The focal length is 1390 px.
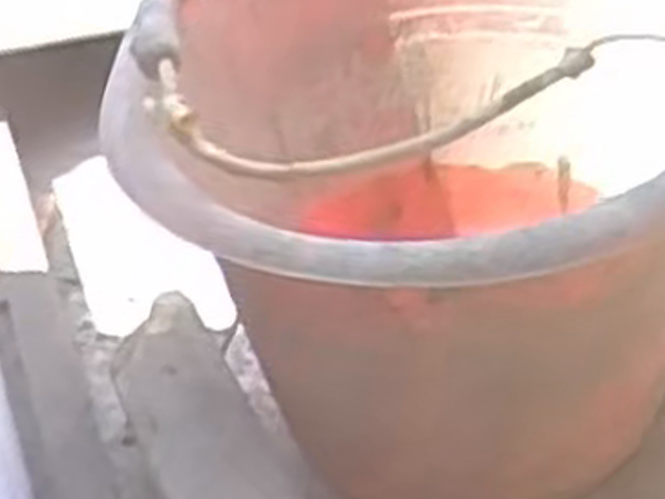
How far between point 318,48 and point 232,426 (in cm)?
20.6

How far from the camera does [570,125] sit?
27.98 inches

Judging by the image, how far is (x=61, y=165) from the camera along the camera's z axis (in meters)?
0.854

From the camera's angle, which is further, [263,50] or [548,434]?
[263,50]

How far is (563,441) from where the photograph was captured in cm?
57.8

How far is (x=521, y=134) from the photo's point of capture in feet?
2.345

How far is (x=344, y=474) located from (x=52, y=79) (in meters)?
0.341

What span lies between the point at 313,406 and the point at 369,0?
213mm

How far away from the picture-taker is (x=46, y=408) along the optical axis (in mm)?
646

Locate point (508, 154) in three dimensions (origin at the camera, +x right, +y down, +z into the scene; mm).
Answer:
(91, -49, 725)

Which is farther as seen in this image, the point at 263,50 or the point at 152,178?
the point at 263,50

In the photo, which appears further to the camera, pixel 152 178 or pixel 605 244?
pixel 152 178

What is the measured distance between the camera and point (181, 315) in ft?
2.073

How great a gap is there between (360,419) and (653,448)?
0.151 m

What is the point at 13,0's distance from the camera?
1.066m

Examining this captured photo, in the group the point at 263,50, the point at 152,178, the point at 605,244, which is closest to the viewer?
the point at 605,244

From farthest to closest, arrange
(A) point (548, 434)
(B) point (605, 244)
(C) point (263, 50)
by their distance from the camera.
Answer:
(C) point (263, 50) → (A) point (548, 434) → (B) point (605, 244)

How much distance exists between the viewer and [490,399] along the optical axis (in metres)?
0.545

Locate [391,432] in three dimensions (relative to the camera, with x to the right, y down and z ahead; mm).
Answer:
(24, 75, 569)

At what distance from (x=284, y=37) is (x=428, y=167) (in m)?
0.109

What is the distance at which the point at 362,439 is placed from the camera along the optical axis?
57.9cm

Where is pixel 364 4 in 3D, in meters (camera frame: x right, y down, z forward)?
(0.016, -0.118, 0.683)
